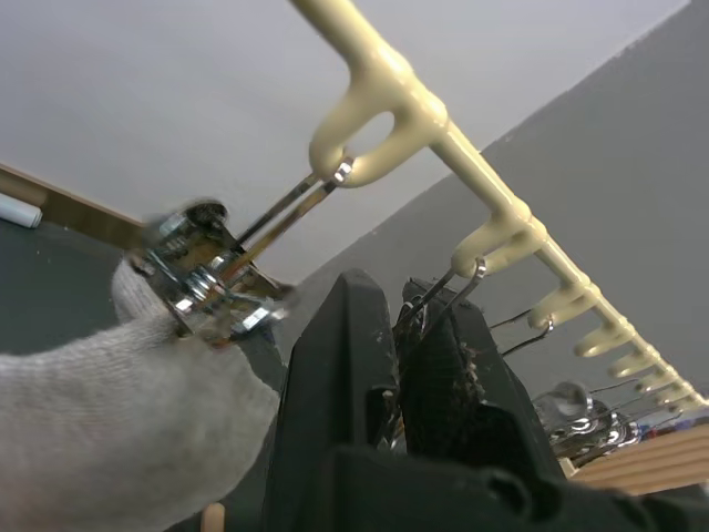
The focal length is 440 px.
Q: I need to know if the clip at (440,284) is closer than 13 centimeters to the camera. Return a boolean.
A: True
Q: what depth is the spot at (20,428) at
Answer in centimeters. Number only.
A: 10.8
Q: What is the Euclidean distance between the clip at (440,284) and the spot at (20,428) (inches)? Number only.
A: 4.3
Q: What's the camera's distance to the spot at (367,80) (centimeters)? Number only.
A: 8.2
